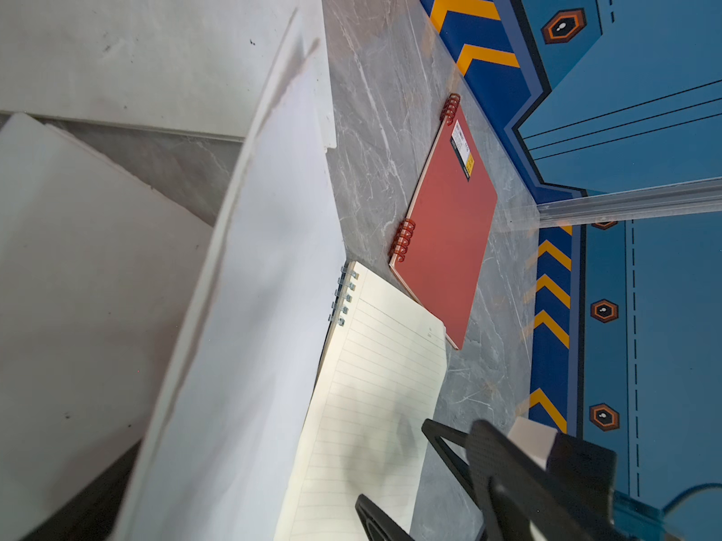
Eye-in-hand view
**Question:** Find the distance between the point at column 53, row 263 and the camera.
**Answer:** 11.9 cm

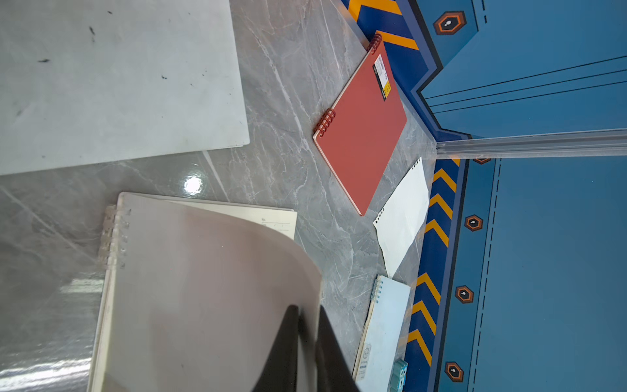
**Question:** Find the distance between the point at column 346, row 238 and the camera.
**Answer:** 38.7 cm

